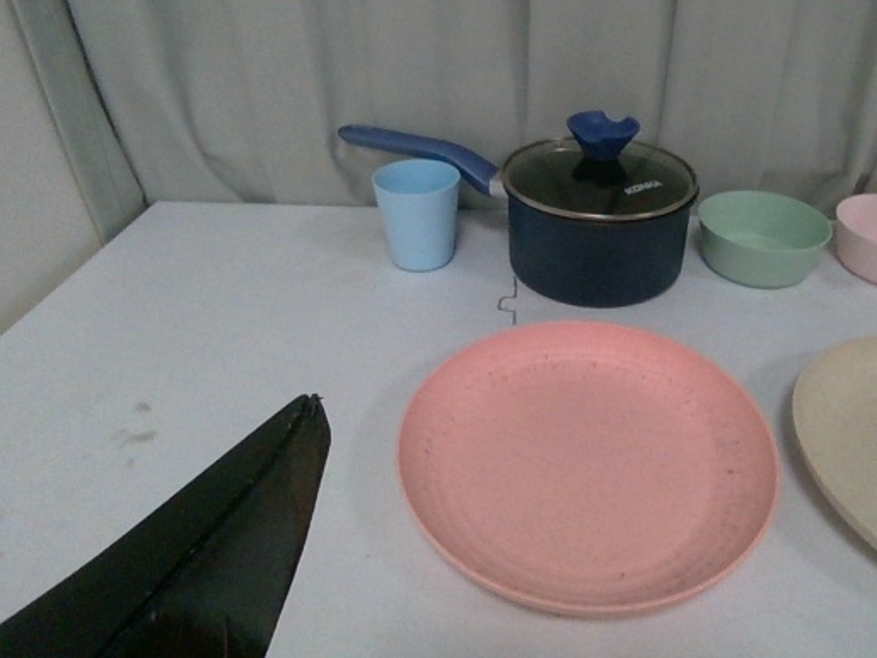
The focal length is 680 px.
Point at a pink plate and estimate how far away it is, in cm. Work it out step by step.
Location: (587, 459)
Edge pixels: (400, 468), (777, 468)
Apparent size = 777 - 400 = 377 px
Physical size ~ 21.9 cm
Depth = focal length * physical size / apparent size = 680 * 21.9 / 377 = 39.5 cm
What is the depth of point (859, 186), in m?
0.69
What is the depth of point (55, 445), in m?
0.44
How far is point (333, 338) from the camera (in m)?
0.54
